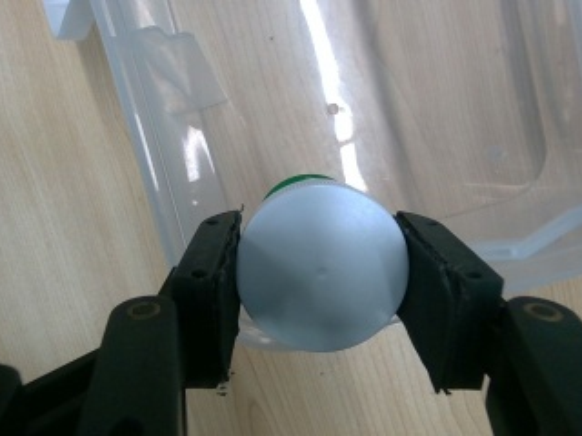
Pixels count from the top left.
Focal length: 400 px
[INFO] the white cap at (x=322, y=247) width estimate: 3.8 cm.
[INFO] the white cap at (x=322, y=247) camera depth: 8.5 cm.
